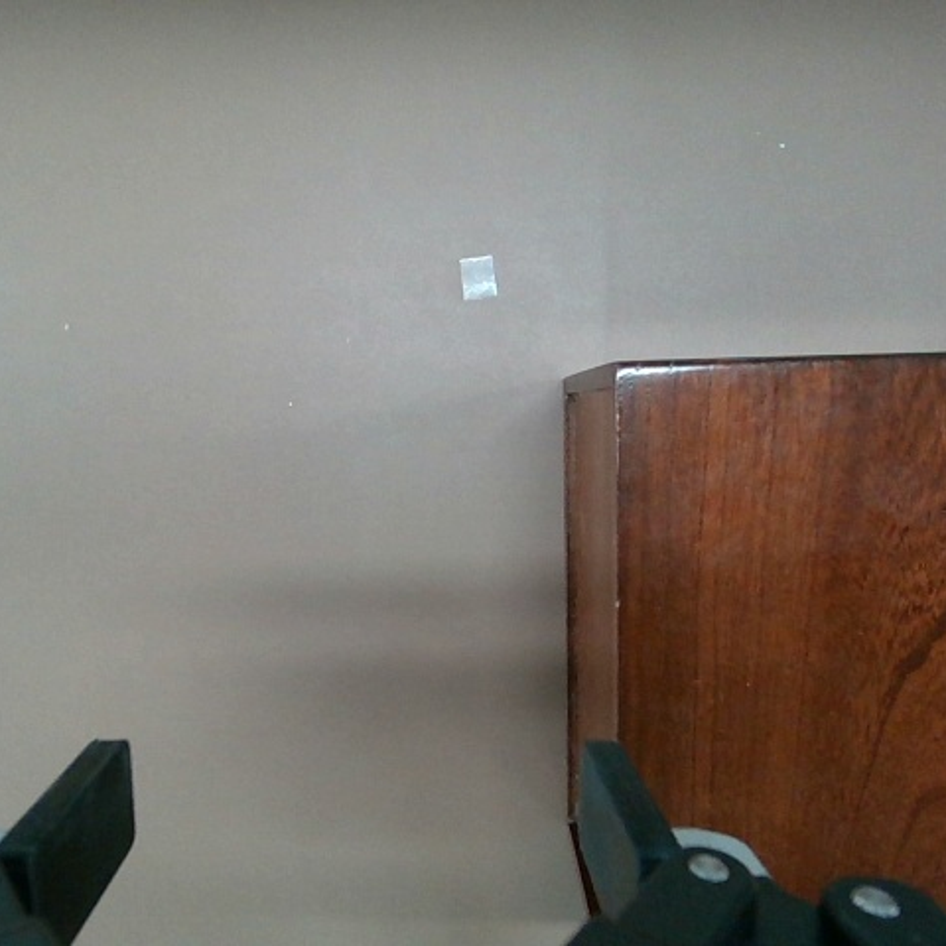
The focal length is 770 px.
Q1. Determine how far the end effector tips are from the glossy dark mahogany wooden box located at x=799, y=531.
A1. approx 10.6 inches

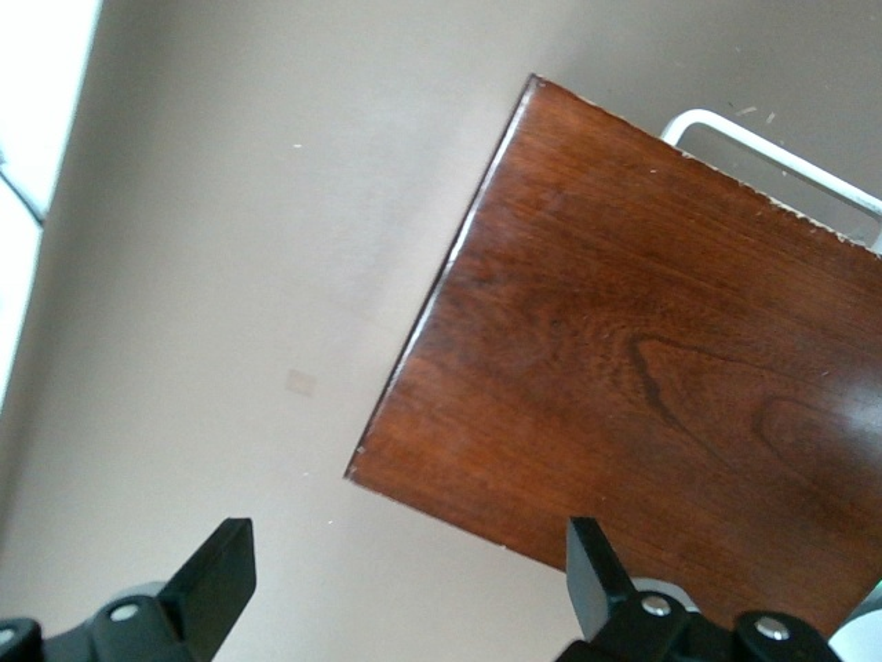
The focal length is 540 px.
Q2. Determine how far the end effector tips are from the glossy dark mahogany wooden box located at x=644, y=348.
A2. approx 7.7 inches

